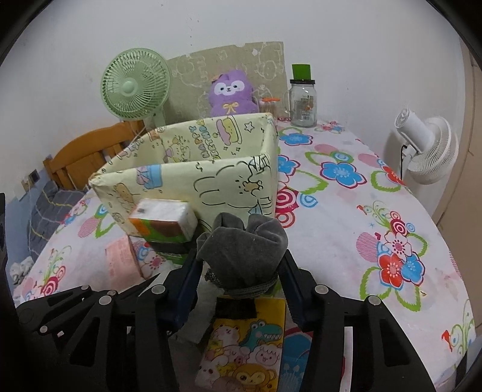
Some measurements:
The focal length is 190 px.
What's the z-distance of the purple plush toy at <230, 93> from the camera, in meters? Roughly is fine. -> Roughly 0.46 meters from the viewpoint.
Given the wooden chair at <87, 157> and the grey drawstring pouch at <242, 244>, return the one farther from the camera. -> The wooden chair.
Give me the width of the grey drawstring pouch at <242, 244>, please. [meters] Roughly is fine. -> I'd estimate 0.05 meters.
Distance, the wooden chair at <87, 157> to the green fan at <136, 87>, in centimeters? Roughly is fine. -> Looks like 62 centimeters.
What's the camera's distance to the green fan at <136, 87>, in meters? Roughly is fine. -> I'd estimate 0.34 meters.
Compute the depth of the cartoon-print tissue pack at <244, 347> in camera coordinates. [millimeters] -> Close to 93 millimeters.
